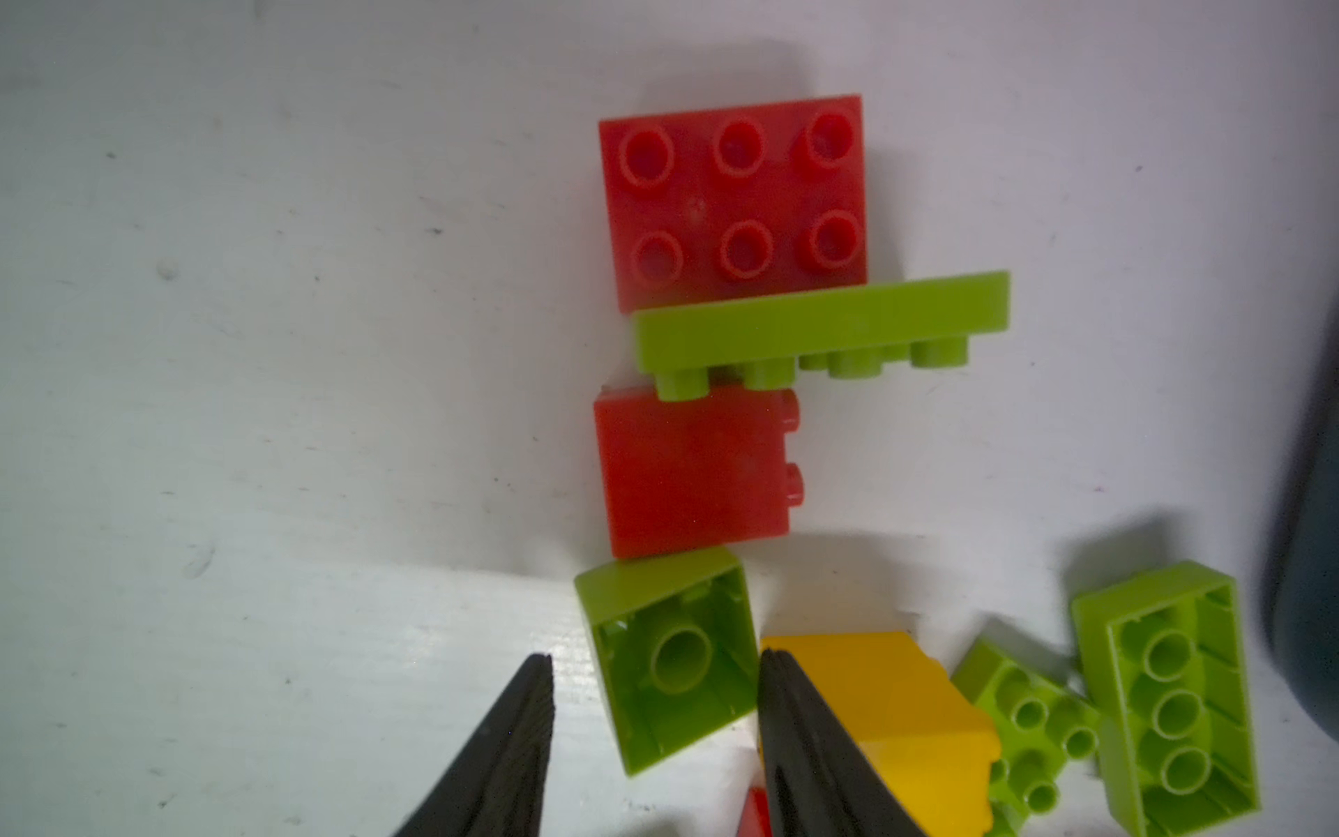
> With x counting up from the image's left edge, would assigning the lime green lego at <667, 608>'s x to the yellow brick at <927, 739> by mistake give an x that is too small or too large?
Too small
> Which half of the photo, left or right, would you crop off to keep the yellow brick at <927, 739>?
Left
